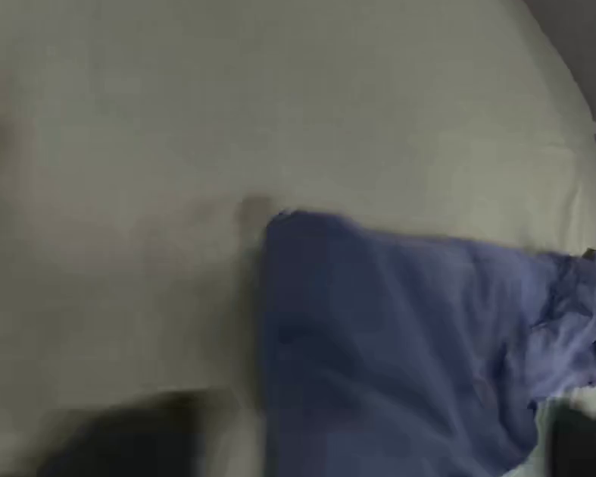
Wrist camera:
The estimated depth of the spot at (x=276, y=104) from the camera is 217 millimeters.
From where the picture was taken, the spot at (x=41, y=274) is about 125 millimeters away.
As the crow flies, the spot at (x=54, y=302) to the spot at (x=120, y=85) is 90 millimeters.
